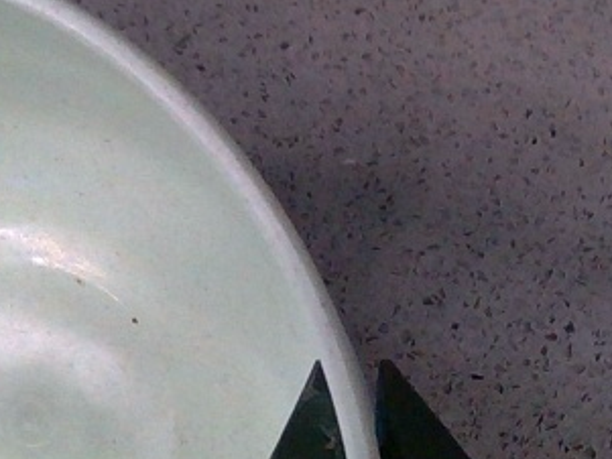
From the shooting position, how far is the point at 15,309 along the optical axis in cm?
14.0

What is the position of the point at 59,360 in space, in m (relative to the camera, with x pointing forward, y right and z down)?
(0.140, -0.043, 0.023)

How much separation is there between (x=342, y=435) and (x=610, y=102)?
6.76 inches

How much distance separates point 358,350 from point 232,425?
77 mm

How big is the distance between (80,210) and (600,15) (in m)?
0.17

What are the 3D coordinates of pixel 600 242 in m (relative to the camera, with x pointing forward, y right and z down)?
(0.212, 0.076, 0.003)

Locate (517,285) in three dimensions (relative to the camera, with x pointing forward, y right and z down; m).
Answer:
(0.208, 0.053, 0.014)

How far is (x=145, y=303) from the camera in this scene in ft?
0.44

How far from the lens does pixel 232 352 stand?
0.418 ft

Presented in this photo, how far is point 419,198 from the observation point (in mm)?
215

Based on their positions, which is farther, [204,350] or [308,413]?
[204,350]

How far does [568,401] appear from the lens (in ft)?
0.66

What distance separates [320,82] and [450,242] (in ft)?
0.19

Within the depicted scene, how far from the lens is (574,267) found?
210mm

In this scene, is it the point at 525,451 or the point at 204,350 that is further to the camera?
the point at 525,451

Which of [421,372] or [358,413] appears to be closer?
[358,413]

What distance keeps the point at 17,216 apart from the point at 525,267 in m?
0.13

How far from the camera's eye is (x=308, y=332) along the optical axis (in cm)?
8.5

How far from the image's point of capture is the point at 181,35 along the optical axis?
22.9cm

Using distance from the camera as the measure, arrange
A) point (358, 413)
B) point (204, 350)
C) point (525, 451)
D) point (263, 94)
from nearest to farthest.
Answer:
point (358, 413), point (204, 350), point (525, 451), point (263, 94)

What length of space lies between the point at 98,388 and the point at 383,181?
0.10 meters

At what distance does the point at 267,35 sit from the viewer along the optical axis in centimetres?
22.9

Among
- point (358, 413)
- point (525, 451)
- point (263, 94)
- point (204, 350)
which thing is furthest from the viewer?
point (263, 94)
